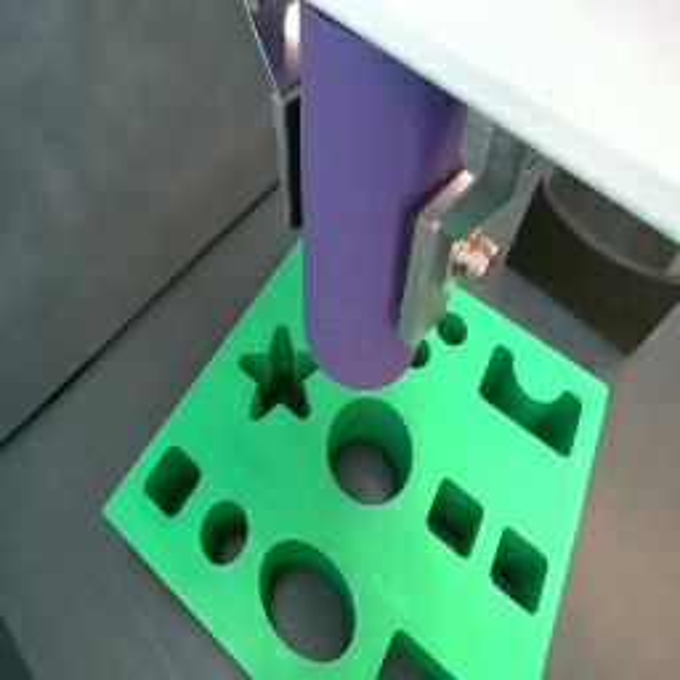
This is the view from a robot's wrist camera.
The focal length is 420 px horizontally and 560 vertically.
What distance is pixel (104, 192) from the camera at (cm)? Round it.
It's roughly 33 cm from the lens.

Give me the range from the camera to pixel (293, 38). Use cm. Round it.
Approximately 13 cm.

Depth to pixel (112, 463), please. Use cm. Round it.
Its depth is about 29 cm.

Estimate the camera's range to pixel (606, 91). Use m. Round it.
Close to 0.06 m.

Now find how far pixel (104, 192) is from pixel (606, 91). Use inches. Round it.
About 14 in apart.

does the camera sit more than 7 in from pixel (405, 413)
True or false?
true

